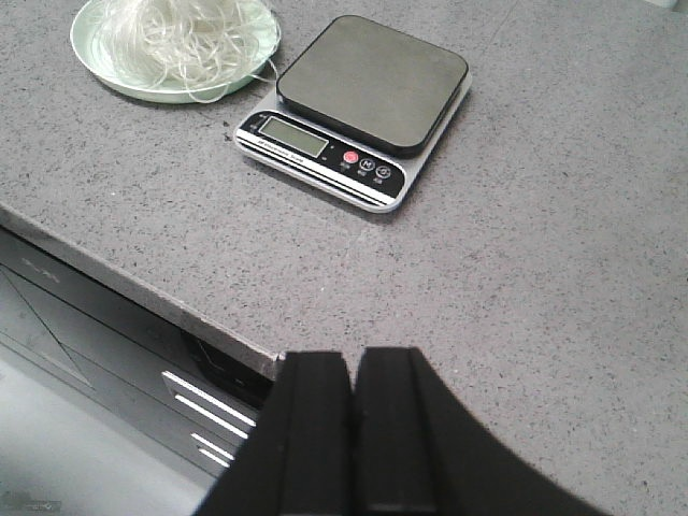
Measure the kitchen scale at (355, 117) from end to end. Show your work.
Real span ≈ 14.3 cm
Opposite edges: (289, 67), (430, 151)
Span in the image = sqrt((430 - 289)^2 + (151 - 67)^2) = 164 px
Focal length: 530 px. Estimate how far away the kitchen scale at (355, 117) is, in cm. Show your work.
Depth = focal length * real span / span in the image = 530 * 14.3 / 164 = 46.2 cm
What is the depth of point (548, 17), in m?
0.623
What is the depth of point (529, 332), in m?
0.381
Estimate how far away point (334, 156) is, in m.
0.427
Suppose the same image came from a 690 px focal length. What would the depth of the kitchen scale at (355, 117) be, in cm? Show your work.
Depth = focal length * real span / span in the image = 690 * 14.3 / 164 = 60.2 cm
